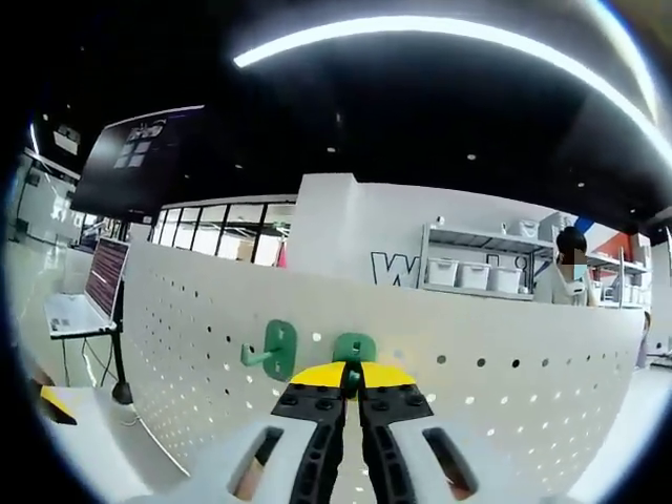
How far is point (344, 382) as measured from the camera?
9.1 centimetres

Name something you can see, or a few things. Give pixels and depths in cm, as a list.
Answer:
- plate (504, 387): 9.6 cm
- mounted hook (274, 350): 13.7 cm

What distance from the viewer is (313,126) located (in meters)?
2.20

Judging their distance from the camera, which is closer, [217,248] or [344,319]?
[344,319]

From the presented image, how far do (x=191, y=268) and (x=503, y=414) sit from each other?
28.2 cm

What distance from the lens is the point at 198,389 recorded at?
0.504ft

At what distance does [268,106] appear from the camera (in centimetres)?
191.0

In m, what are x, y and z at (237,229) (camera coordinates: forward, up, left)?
(3.965, 0.568, 2.190)

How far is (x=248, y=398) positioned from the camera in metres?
0.14

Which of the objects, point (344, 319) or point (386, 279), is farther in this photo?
point (386, 279)

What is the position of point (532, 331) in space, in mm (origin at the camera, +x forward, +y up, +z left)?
(97, -45, -114)

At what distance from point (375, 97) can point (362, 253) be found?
1.79 meters

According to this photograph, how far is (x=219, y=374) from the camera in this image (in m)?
0.15

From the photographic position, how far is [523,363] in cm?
9.5

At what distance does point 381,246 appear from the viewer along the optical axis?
265.6 cm

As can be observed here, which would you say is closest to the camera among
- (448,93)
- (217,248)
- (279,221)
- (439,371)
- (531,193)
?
(439,371)

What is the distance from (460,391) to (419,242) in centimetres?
255.7

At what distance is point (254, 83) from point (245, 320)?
248.3 cm
